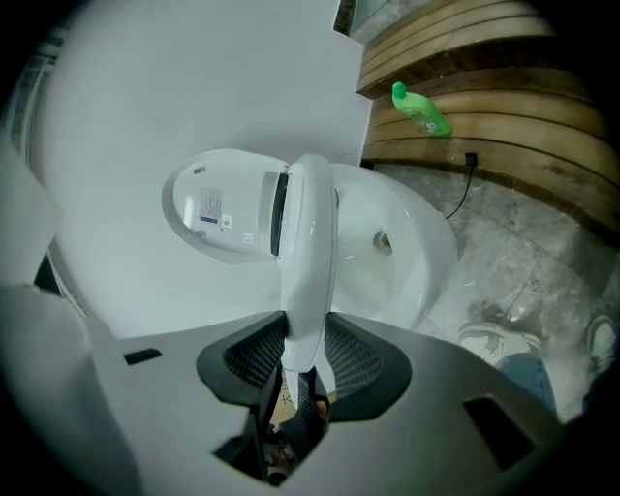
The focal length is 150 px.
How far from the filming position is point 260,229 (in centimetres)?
57.5

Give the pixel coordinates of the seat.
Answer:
(311,253)

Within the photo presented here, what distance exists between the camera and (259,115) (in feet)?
1.545

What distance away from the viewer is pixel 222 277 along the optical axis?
78.4cm

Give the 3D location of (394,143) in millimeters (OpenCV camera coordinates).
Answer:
(373, -433, 494)

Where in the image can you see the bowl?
(408, 253)

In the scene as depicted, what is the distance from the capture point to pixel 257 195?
52.2 centimetres

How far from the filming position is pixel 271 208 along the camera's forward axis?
0.539m

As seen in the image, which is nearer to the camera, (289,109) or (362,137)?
(289,109)

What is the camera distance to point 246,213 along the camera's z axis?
21.51 inches

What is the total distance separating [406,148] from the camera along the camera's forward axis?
44.8cm

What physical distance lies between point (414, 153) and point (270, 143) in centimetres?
57.3

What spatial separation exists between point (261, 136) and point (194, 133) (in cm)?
28.6

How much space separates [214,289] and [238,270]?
0.703ft

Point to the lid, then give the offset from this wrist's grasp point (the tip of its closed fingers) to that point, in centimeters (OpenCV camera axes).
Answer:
[218,209], offset (-34.9, -19.7, 42.3)

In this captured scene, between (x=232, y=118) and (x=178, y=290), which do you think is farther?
(x=178, y=290)

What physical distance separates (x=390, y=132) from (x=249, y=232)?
75.8 cm

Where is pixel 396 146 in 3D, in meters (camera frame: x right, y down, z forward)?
(0.376, -0.414, 0.488)

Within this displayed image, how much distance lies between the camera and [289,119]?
0.511 m
